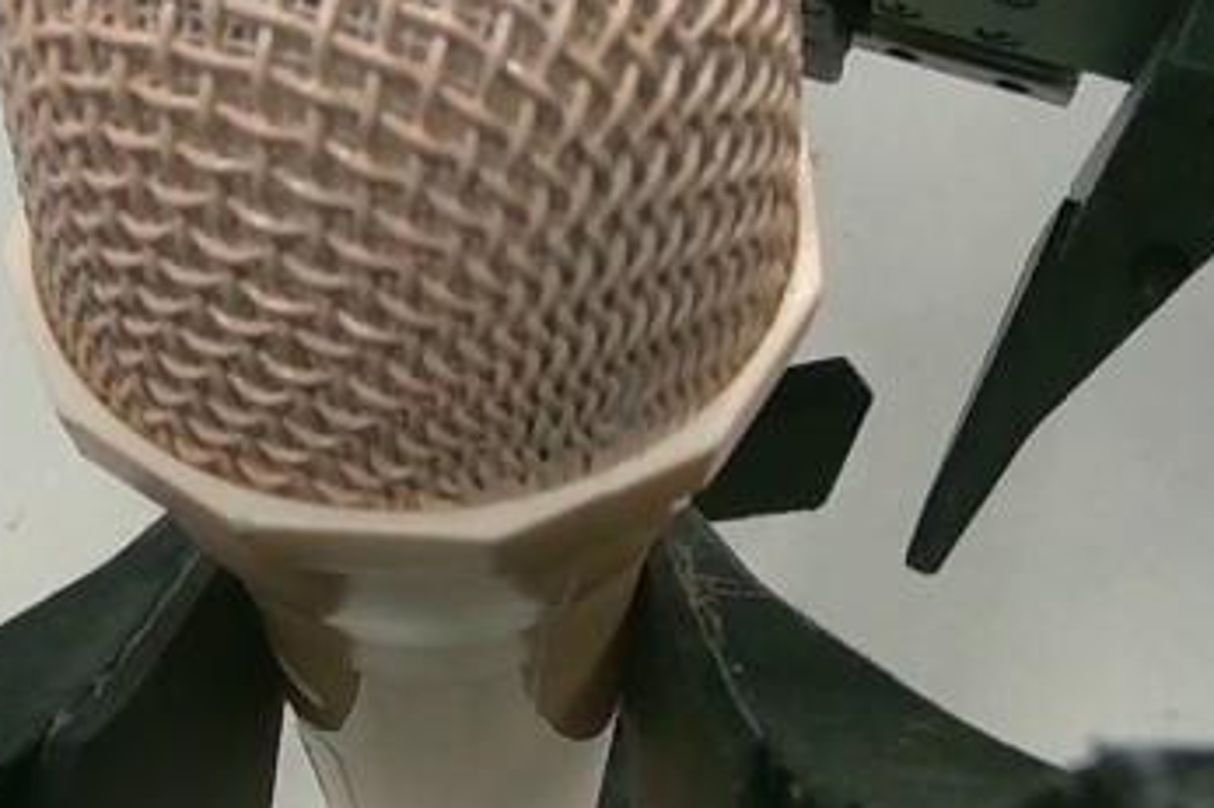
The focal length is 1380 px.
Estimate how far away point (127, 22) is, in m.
0.065
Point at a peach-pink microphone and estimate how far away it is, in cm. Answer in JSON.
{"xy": [393, 5], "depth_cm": 6.2}
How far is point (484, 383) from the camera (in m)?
0.073
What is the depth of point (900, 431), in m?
0.555
